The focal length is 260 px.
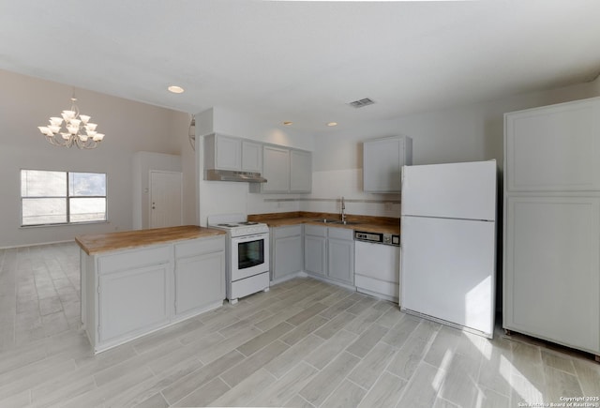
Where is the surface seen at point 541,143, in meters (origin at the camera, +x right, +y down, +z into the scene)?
(2.11, -0.53, 2.25)

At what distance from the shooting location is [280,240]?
383cm

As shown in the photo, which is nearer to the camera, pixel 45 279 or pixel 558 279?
pixel 558 279

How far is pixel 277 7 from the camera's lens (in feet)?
4.98

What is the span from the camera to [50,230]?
21.5 feet

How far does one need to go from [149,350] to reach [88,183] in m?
7.01

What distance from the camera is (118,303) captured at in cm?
229

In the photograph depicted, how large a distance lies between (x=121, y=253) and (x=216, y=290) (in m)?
1.12

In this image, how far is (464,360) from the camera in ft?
6.95

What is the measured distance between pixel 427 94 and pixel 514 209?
147 centimetres

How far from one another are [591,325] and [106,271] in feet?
13.3

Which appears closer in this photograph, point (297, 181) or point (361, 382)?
point (361, 382)

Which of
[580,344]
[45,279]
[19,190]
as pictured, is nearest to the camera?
[580,344]

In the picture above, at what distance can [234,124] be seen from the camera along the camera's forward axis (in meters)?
3.55

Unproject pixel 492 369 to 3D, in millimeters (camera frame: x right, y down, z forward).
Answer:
(1510, 1293, 2014)

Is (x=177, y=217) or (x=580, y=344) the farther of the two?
(x=177, y=217)

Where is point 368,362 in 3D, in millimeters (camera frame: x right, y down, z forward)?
(563, 1294, 2100)

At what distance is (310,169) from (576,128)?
3.43 m

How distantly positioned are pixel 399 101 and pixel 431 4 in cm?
167

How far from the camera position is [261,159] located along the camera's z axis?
3.95m

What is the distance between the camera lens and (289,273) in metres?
3.96

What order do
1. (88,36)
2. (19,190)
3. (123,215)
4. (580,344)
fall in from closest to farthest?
1. (88,36)
2. (580,344)
3. (19,190)
4. (123,215)

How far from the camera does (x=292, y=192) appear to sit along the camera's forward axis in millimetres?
4531
